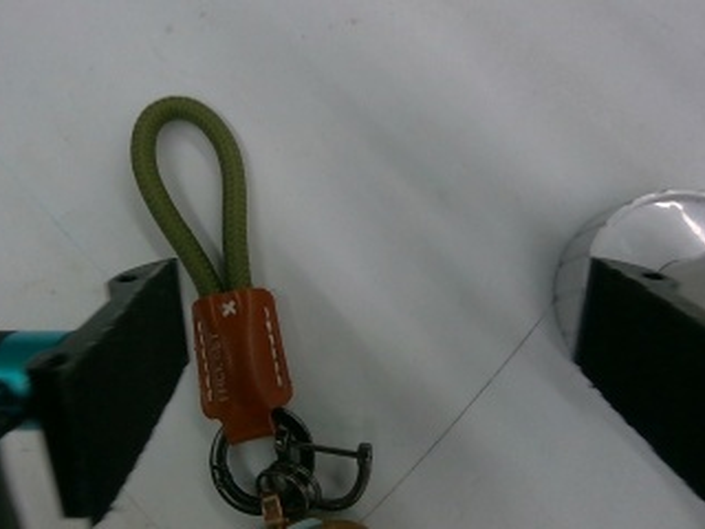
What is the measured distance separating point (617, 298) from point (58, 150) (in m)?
0.161

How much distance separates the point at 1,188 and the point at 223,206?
2.93 inches

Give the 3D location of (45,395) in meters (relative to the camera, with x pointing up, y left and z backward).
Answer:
(-0.017, 0.040, -0.060)

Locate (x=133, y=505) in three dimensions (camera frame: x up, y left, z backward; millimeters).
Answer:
(-67, 61, -130)

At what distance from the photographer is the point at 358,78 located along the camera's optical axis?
0.155m

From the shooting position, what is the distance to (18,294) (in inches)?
5.56

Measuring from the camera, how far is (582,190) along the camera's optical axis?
0.147m

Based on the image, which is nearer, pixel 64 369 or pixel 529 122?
pixel 64 369

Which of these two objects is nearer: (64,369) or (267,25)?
(64,369)

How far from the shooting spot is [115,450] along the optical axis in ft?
0.235

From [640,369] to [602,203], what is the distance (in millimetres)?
77

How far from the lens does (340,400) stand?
136mm

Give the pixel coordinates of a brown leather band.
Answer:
(241, 353)

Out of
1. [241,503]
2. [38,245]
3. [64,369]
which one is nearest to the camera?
[64,369]

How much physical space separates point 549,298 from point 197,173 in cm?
11.3

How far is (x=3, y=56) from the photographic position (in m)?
0.156

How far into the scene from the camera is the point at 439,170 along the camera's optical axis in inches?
5.85

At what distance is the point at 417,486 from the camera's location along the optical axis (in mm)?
131

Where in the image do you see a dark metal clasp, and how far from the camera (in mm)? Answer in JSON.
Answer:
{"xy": [287, 472], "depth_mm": 123}
